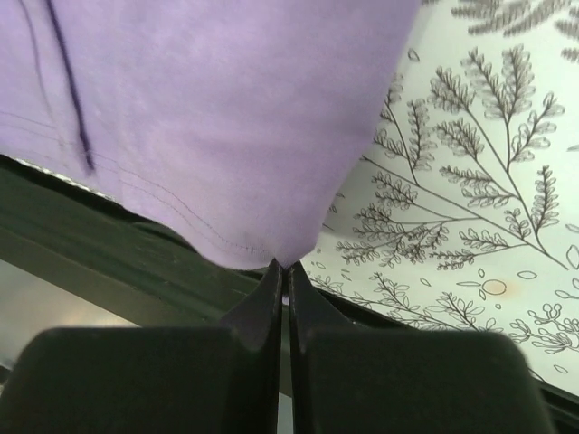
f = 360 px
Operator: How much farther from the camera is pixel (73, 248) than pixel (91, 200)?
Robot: approximately 4.3 centimeters
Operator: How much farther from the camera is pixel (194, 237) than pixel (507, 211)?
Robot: approximately 4.8 centimeters
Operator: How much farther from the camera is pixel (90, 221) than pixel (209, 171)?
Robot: approximately 7.7 centimeters
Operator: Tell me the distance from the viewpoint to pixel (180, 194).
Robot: approximately 17.0 centimeters
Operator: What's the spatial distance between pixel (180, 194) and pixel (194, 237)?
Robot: approximately 2.2 centimeters
